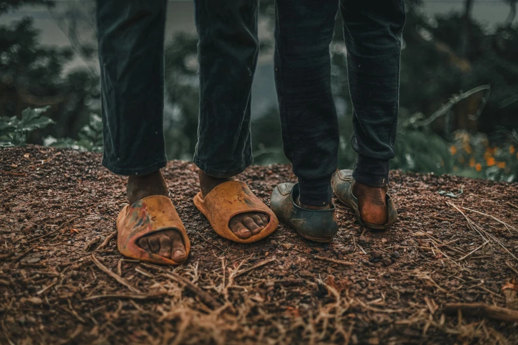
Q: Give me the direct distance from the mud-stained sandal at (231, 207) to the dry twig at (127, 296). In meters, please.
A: approx. 0.287 m
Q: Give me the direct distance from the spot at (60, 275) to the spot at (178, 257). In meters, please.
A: approx. 0.210 m
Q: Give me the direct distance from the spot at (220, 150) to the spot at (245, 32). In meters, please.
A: approx. 0.237 m
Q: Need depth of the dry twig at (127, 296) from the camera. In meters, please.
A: approx. 0.931 m
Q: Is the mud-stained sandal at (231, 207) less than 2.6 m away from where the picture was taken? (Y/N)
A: Y
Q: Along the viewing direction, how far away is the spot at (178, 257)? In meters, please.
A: approx. 1.017 m
